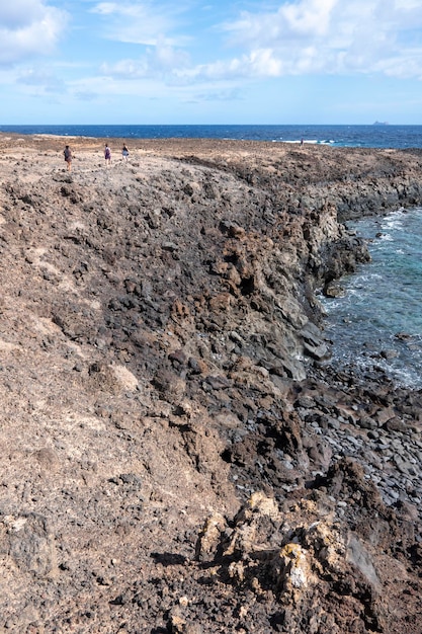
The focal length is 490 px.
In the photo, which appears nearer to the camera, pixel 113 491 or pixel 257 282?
pixel 113 491

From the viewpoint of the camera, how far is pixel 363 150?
7656 cm

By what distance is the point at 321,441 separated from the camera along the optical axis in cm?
1595

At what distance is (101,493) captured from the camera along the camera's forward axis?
1054cm

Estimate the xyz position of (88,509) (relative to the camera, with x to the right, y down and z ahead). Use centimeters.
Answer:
(-251, 396, 1001)

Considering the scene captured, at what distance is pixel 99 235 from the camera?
77.6 ft

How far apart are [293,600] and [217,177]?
116 ft

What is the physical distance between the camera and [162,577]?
8.43 m

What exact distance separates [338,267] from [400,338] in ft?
33.6

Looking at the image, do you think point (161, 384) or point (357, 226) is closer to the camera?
point (161, 384)

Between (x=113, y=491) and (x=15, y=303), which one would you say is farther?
(x=15, y=303)

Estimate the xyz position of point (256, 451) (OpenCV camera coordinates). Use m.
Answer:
(1.33, 3.91, 14.22)

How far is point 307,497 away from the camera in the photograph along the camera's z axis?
42.6ft

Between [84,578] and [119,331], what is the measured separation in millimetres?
10255

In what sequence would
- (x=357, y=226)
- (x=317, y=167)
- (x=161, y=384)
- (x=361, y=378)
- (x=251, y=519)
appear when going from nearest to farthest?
(x=251, y=519)
(x=161, y=384)
(x=361, y=378)
(x=357, y=226)
(x=317, y=167)

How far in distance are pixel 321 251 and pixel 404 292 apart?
6.31m

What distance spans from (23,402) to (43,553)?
457 centimetres

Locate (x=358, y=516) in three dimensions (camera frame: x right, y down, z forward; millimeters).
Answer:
(3851, 5183, 12711)

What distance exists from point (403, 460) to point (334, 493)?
3.89 m

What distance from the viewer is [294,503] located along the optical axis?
12391 millimetres

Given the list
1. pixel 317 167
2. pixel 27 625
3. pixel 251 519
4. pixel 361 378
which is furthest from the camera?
pixel 317 167

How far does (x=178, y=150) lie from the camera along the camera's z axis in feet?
177

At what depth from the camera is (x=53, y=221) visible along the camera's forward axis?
2284 centimetres
